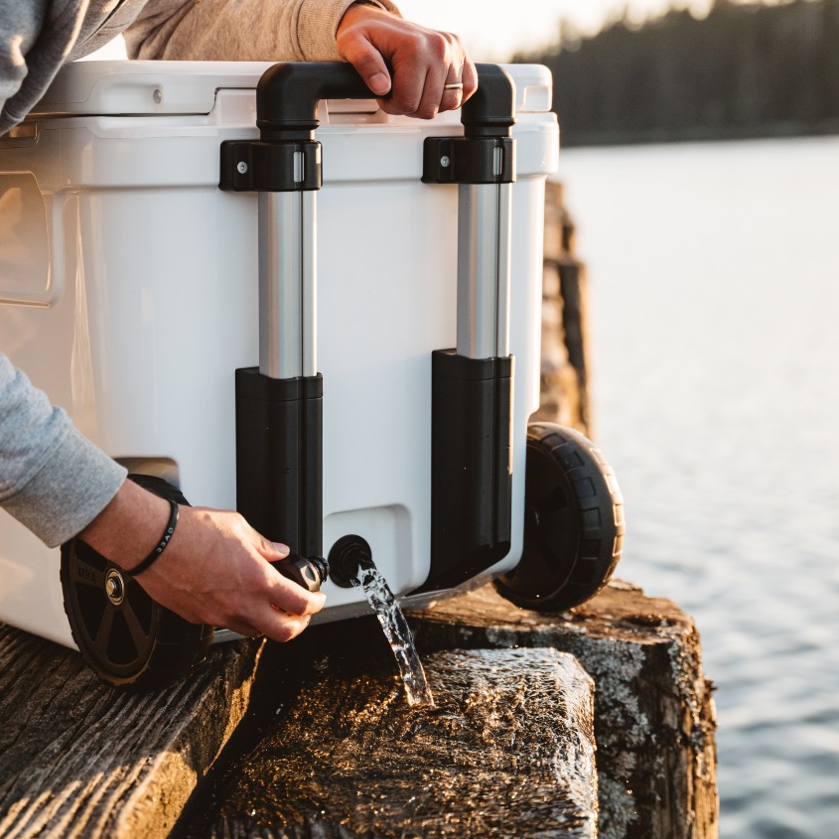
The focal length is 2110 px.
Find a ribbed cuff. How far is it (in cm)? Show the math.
Location: (67, 490)
Endpoints: (26, 526), (105, 454)
Size in pixels = √((105 − 26)² + (526 − 454)²) = 107 px
Real size ≈ 8.1 cm
Distance = focal length × real size / size in pixels = 2110 × 8.1 / 107 = 159.7 cm
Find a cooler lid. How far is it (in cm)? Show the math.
Location: (200, 85)
Endpoints: (50, 85), (547, 85)
Size in pixels = 547 − 50 = 497 px
Real size ≈ 39.5 cm
Distance = focal length × real size / size in pixels = 2110 × 39.5 / 497 = 167.7 cm
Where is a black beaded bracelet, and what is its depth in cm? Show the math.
Location: (159, 545)
Endpoints: (136, 576), (177, 502)
Size in pixels = √((177 − 136)² + (576 − 502)²) = 85 px
Real size ≈ 6.4 cm
Distance = focal length × real size / size in pixels = 2110 × 6.4 / 85 = 158.9 cm
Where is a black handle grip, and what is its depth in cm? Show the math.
Location: (345, 81)
Endpoints: (256, 96), (511, 101)
Size in pixels = √((511 − 256)² + (101 − 96)²) = 255 px
Real size ≈ 20.5 cm
Distance = focal length × real size / size in pixels = 2110 × 20.5 / 255 = 169.6 cm
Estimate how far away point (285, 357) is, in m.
1.72
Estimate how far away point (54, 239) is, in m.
1.72
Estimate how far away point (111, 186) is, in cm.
167.7
